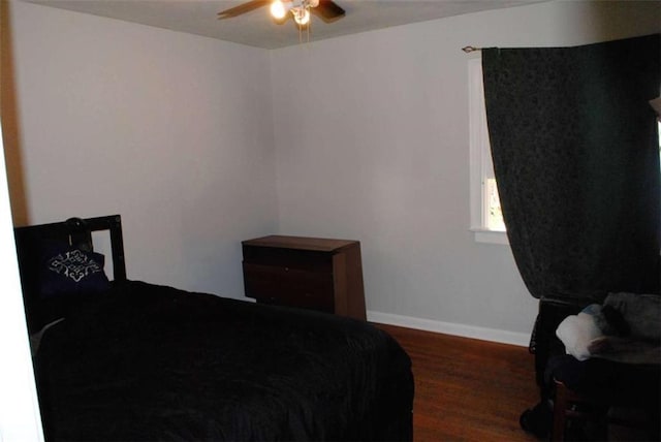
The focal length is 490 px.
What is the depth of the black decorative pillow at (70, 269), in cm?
257.2
